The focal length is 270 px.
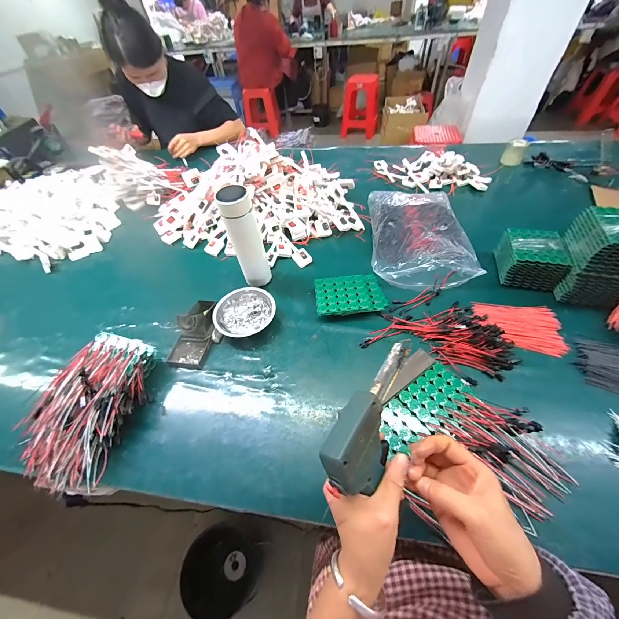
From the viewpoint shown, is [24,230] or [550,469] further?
[24,230]

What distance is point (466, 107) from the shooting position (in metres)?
2.03

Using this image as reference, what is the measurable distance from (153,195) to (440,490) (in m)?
1.08

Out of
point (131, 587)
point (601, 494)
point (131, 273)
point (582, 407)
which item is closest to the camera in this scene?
point (601, 494)

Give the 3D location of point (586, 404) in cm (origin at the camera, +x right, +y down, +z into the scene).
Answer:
(45.7, 15.6, 44.5)

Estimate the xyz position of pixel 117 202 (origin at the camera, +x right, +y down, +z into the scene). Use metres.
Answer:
(-0.680, -0.378, 0.954)

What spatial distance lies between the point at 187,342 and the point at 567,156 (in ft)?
4.84

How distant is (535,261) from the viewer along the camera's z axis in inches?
21.63

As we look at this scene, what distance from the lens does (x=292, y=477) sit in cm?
41.1

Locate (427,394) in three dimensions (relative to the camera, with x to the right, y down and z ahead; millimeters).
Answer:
(203, 146, 465)

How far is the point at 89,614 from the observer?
856 mm

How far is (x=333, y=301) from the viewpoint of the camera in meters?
0.57

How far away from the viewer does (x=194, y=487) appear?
0.41 meters

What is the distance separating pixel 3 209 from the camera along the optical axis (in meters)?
0.83

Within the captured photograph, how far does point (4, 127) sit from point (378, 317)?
1.70 m

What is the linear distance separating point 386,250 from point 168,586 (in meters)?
1.24

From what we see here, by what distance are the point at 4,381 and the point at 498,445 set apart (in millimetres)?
898

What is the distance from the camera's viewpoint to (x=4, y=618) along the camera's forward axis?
86.8cm

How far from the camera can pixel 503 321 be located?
1.766 ft

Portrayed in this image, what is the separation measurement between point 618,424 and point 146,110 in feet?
5.84

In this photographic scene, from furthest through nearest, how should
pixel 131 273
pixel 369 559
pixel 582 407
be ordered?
pixel 131 273 → pixel 582 407 → pixel 369 559

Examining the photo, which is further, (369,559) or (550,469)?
(550,469)
